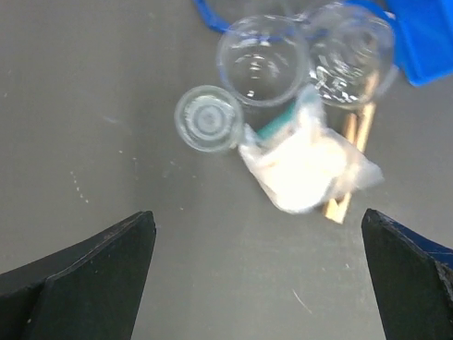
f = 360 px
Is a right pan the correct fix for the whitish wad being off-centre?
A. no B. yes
B.
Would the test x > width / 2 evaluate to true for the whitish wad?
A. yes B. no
A.
